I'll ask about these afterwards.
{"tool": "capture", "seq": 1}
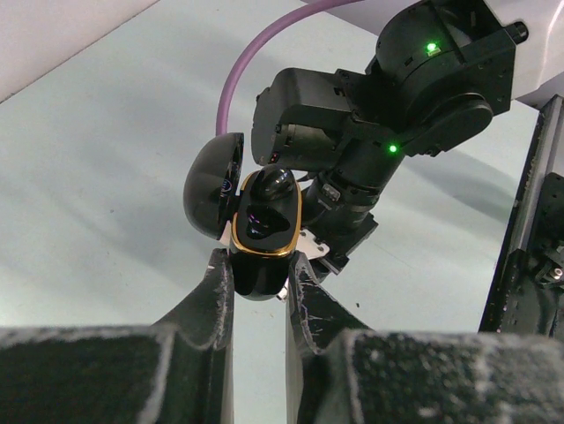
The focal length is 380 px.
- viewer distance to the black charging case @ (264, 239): 12 centimeters
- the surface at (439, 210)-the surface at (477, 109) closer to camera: The surface at (477, 109)
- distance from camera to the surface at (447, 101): 23 centimeters
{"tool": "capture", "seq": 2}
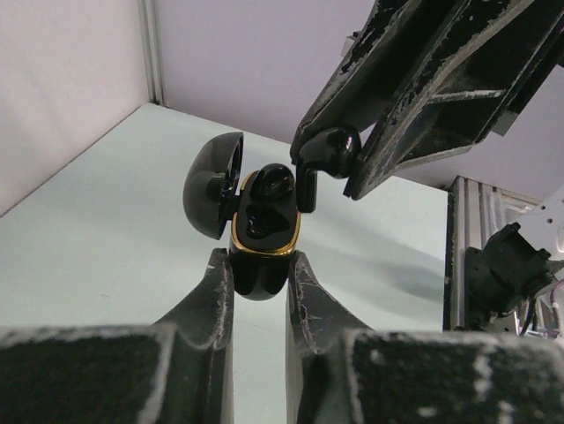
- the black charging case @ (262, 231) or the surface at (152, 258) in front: The black charging case @ (262, 231)
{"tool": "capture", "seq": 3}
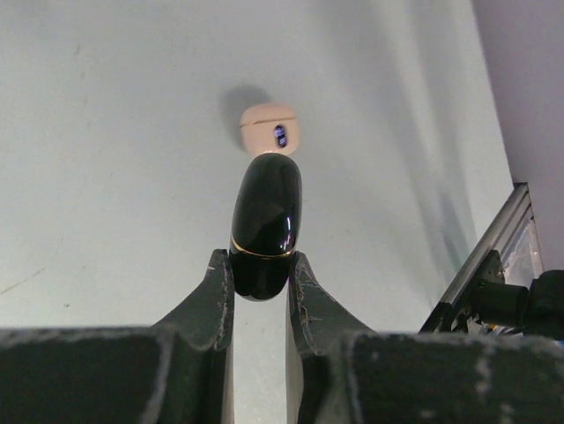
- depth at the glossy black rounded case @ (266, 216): 11 centimeters
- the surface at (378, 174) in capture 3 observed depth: 44 centimeters
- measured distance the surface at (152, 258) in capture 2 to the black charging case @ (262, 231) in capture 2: 50 centimeters
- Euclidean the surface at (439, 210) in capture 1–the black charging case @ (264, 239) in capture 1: 48 centimeters
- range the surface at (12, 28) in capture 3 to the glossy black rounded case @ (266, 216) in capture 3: 20 centimeters
